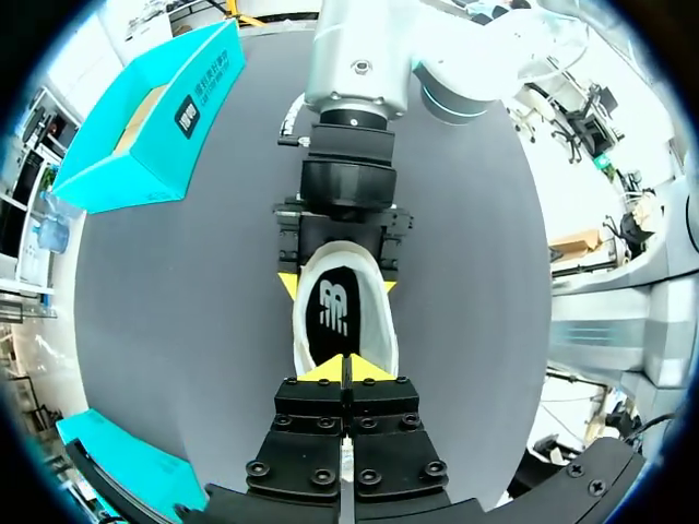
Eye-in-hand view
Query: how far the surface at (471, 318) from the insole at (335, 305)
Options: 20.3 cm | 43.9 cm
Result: 20.3 cm
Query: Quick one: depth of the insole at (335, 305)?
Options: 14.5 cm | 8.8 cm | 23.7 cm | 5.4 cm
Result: 23.7 cm
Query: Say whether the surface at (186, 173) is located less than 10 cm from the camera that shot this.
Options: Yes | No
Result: No
